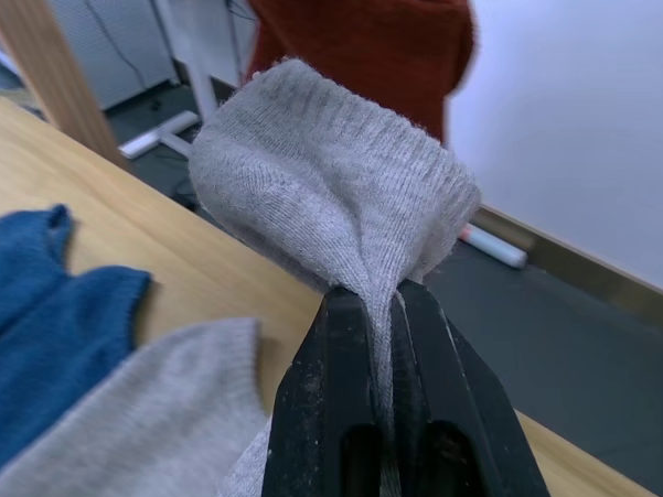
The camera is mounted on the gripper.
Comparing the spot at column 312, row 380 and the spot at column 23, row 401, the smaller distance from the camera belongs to the spot at column 312, row 380.
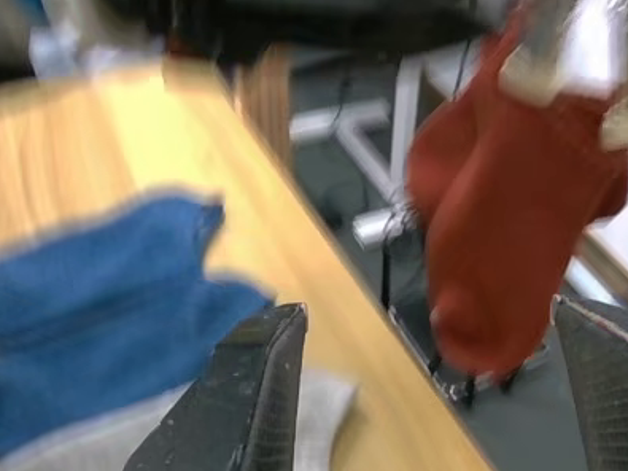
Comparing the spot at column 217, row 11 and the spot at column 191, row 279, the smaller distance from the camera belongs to the spot at column 217, row 11.
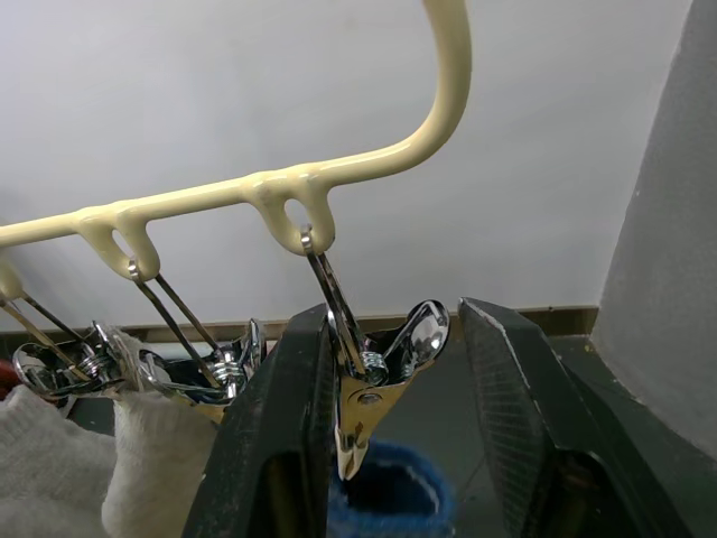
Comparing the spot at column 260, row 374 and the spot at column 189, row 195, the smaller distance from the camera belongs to the spot at column 260, row 374.
